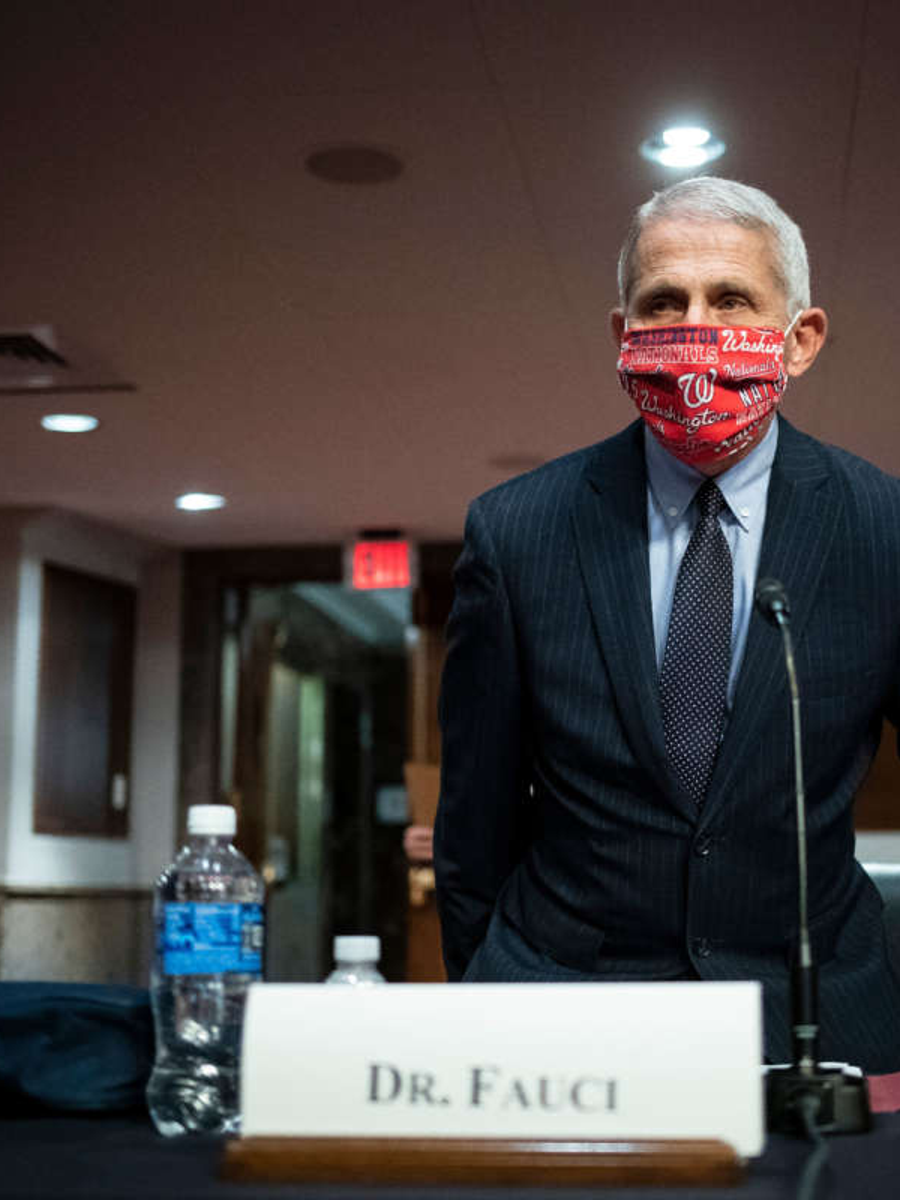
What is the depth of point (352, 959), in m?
1.282
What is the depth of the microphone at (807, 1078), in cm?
104.4
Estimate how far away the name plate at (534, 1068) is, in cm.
91.3
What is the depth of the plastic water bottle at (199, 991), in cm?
118.4
